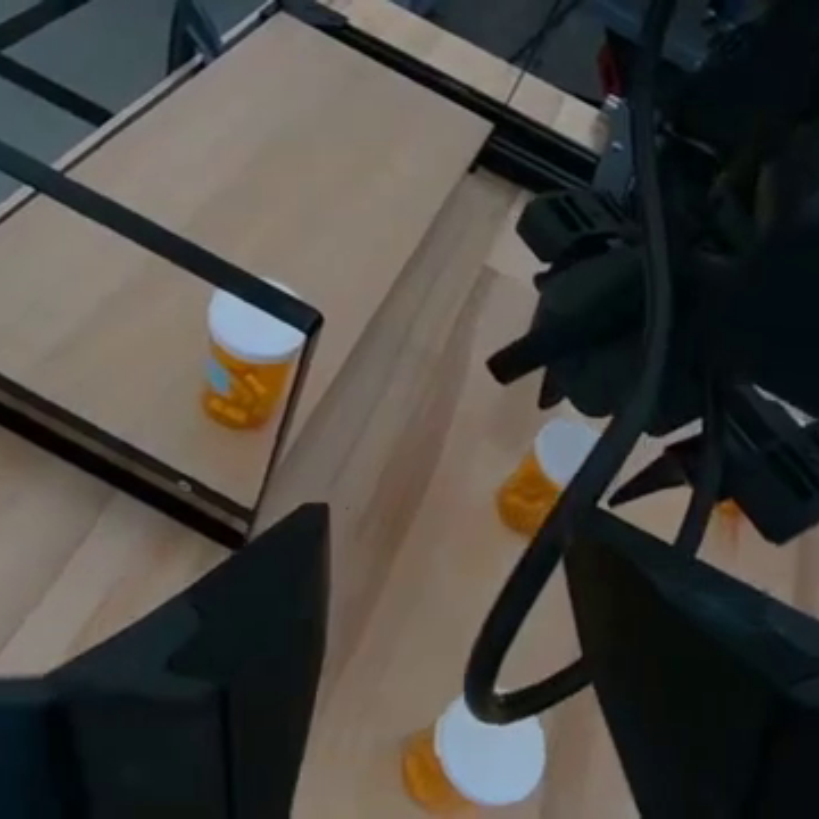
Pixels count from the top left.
how far to the white cap located at (492, 754) from the fingertips
(in inches) Digits only.
=> 8.6
